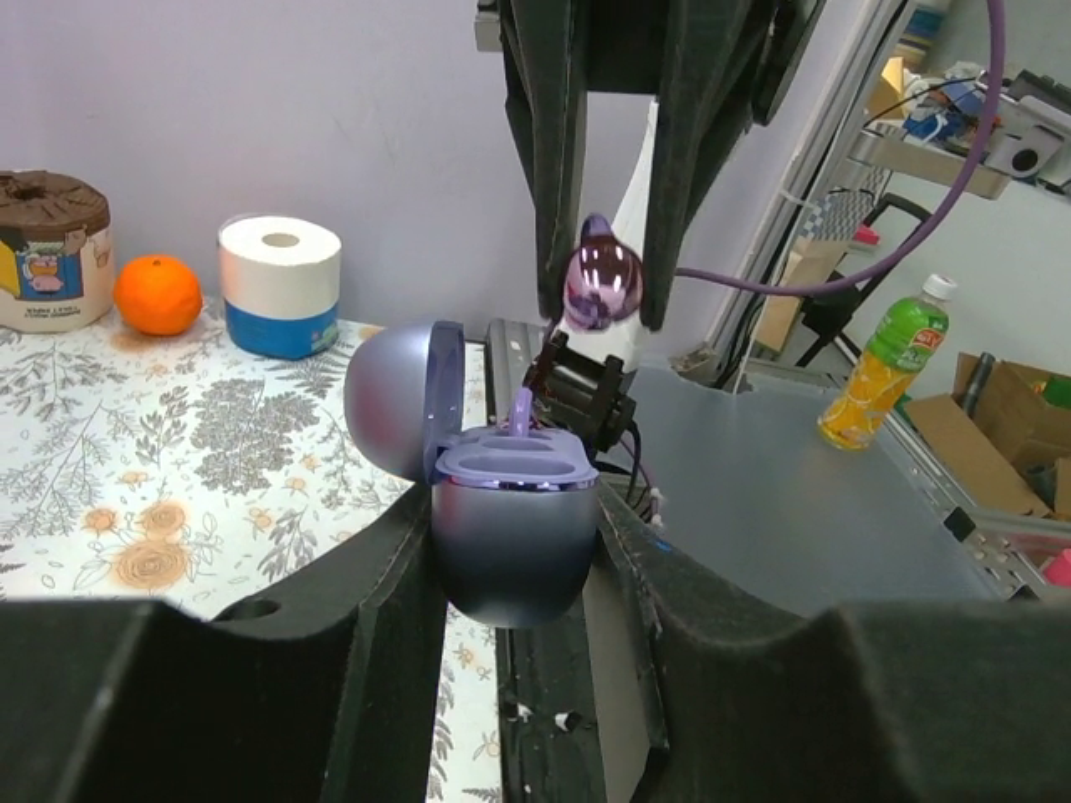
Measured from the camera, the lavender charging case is 9.6cm away.
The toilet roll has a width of 11.0cm.
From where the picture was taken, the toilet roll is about 61.2cm away.
